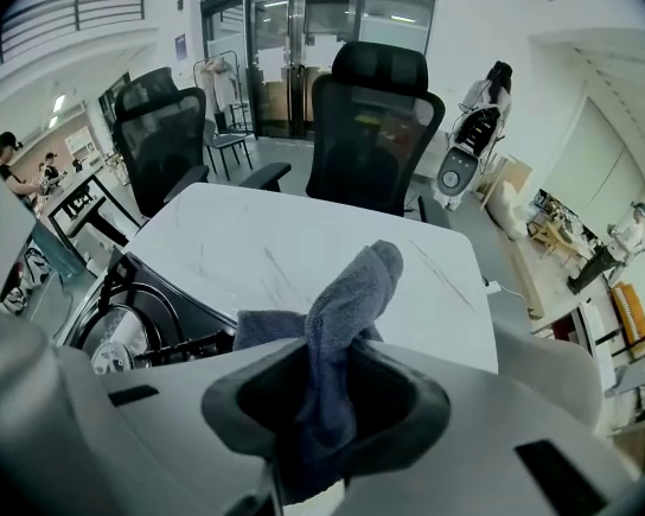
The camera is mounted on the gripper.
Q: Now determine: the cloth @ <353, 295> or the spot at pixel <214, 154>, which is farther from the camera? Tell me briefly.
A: The spot at pixel <214, 154> is the farther one.
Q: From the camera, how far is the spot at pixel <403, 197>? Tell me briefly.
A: The camera is 0.709m from the spot at pixel <403, 197>.
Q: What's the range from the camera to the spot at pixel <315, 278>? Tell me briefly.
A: Looks like 0.254m.
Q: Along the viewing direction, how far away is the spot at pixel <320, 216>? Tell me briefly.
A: 0.332m, roughly.
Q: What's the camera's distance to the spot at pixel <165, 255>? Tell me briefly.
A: Close to 0.268m.
